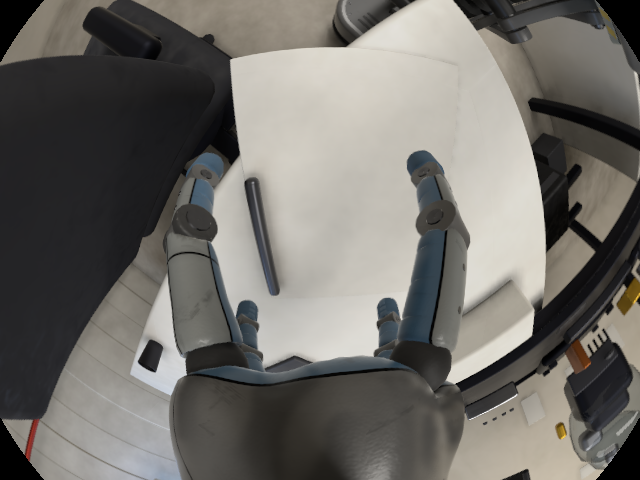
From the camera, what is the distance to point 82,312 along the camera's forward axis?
0.204 m

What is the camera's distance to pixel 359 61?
147 millimetres

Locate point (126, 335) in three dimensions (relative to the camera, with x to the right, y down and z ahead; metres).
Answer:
(-1.274, 0.629, 0.955)

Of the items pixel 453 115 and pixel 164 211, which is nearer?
pixel 453 115

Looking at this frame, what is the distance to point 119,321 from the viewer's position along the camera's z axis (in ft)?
3.170

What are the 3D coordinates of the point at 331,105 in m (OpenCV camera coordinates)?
(0.010, -0.120, 0.171)

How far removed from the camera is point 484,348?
286 mm

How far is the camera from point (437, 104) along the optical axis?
16.6 centimetres

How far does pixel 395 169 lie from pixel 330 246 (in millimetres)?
113

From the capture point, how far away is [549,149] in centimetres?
70.0

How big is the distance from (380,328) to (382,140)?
0.164m

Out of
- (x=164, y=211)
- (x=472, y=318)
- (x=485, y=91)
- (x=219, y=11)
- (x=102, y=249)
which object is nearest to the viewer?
(x=485, y=91)

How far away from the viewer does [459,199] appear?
227mm

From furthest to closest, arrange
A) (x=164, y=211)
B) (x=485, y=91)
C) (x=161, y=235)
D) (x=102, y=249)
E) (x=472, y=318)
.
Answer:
(x=161, y=235)
(x=164, y=211)
(x=472, y=318)
(x=102, y=249)
(x=485, y=91)

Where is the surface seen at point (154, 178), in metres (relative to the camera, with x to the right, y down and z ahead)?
(-0.269, -0.100, 0.278)

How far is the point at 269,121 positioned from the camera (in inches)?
7.00

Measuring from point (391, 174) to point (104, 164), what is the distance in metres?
0.290

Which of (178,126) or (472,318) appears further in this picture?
(472,318)

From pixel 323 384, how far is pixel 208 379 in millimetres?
22

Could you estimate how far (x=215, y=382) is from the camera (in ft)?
0.102

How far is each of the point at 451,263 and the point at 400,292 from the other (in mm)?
285

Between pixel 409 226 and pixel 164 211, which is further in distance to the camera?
pixel 164 211

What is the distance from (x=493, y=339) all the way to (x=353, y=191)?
36.2cm
